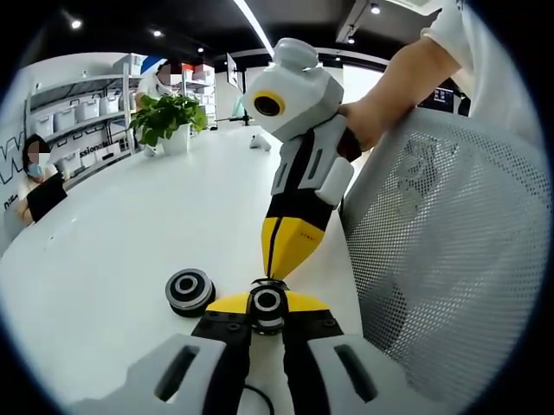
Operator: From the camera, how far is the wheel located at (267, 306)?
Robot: 4.6 inches
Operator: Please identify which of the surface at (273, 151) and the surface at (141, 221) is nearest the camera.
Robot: the surface at (141, 221)
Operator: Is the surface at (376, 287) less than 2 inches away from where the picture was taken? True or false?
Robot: false
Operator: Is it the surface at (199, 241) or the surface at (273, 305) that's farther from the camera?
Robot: the surface at (199, 241)
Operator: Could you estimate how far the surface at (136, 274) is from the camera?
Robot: 6.0 inches
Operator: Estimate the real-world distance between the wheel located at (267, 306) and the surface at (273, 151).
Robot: 22.1 inches
